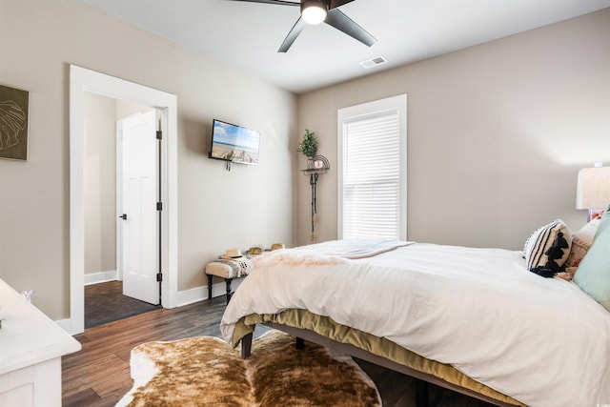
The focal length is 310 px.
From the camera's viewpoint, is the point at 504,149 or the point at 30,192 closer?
the point at 30,192

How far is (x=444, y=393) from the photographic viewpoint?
1.81 m

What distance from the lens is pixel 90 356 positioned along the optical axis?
7.45 feet

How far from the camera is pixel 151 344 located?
2.41 metres

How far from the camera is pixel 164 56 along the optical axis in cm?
331

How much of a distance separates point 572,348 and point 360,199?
3.29 metres

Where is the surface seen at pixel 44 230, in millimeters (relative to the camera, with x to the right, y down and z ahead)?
(-2110, 216, 2496)

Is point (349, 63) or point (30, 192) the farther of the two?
point (349, 63)

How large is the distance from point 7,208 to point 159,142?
147 cm

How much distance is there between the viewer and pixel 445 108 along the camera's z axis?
11.9 ft

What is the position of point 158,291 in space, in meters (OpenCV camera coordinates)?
(-1.63, 0.98, 3.43)

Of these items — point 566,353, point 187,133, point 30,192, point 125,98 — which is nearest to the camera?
point 566,353

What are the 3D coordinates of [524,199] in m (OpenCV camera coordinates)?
(2.24, -0.04, 3.14)

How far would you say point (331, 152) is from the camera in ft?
15.2

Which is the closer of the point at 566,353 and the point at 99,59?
the point at 566,353

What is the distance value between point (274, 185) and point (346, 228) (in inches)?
48.8

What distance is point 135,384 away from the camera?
6.12 feet

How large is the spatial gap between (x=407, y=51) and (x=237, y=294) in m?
3.24

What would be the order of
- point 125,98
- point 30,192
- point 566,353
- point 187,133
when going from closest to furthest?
point 566,353
point 30,192
point 125,98
point 187,133

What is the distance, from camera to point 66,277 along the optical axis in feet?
8.59

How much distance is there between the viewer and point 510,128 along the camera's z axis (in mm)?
3236

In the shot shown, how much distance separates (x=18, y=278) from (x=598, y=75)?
5.21 metres

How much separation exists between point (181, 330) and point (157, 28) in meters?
2.96
